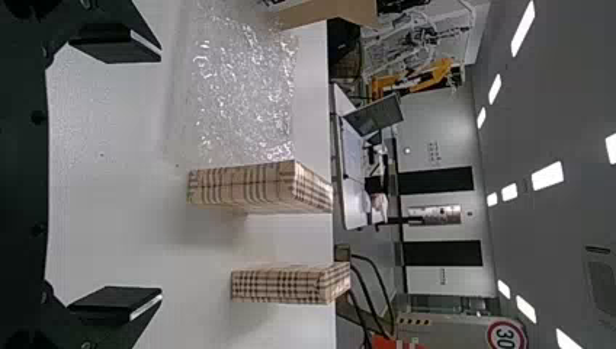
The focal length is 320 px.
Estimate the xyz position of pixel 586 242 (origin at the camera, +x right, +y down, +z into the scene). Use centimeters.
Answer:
(323.0, 81.7, 369.9)

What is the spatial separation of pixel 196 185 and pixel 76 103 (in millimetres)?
108

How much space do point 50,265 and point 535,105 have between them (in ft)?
19.732

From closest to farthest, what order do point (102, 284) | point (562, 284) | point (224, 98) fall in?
point (102, 284) → point (224, 98) → point (562, 284)

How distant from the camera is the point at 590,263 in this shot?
3.586m

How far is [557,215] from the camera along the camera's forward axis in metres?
4.450

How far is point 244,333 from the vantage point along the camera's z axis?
340 mm

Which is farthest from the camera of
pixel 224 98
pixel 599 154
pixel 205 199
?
pixel 599 154

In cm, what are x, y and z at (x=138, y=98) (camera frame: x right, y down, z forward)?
(-13.1, -5.6, 23.6)

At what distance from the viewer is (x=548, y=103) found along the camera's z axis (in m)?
4.389

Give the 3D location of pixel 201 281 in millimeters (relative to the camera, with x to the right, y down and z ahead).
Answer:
(-101, 98, 283)

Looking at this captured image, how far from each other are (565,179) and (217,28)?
5079mm

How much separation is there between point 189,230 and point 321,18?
0.338 meters

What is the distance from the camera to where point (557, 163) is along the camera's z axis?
429.1 centimetres

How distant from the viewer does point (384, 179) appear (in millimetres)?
1601

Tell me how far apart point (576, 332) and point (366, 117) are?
4884 millimetres

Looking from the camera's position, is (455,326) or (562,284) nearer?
(562,284)

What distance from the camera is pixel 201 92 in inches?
11.51

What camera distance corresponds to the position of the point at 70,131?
18.6 cm

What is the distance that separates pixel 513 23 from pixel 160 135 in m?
6.829

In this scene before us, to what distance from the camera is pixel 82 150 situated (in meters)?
0.192

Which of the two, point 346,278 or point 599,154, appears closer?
point 346,278
